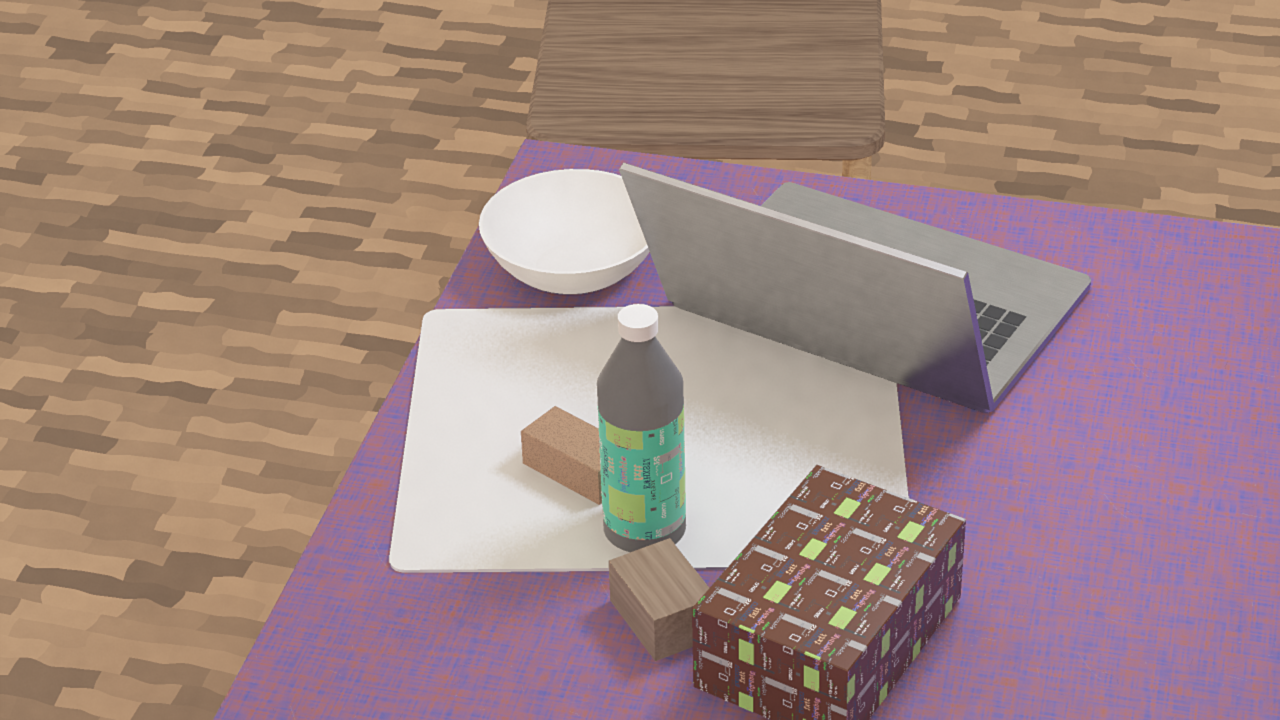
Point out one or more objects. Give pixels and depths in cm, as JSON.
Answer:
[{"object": "box", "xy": [564, 451], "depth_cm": 203.1}, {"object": "laptop", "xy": [856, 284], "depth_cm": 204.0}]

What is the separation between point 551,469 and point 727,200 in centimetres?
26.2

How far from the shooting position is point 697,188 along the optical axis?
6.732 feet

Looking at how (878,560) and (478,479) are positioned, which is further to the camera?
(478,479)

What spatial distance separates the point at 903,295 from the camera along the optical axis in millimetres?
2015

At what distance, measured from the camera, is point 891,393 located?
213.8 cm

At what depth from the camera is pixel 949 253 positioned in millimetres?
2277

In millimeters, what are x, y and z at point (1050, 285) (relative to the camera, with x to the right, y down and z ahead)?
(365, -66, 2235)

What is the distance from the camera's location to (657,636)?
73.97 inches

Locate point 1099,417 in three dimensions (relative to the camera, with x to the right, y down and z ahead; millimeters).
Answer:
(386, 48, 2110)

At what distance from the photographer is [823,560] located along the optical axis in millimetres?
1853

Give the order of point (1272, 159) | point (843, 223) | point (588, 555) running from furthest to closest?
point (1272, 159)
point (843, 223)
point (588, 555)

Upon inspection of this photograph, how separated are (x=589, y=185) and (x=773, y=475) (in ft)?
1.340

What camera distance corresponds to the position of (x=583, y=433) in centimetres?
204.8

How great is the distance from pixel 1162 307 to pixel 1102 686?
1.587 feet

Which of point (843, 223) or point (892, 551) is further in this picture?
point (843, 223)

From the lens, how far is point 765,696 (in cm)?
182.6

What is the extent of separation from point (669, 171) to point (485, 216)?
0.228m
